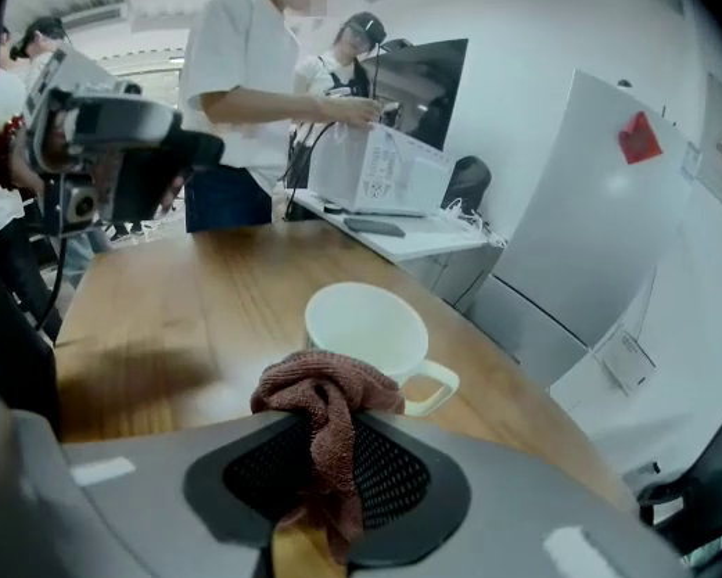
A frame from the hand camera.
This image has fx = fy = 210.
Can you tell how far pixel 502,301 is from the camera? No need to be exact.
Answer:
It's about 791 mm away.
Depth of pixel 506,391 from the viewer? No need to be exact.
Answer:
Maybe 254 mm.
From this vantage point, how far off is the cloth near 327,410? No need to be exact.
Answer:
90 mm or so.
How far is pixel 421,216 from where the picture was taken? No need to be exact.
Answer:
About 845 mm from the camera.
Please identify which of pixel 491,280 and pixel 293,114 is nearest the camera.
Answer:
Pixel 293,114 is nearer the lens.
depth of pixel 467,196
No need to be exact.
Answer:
The depth is 1041 mm.
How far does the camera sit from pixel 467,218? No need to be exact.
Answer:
Around 1014 mm.
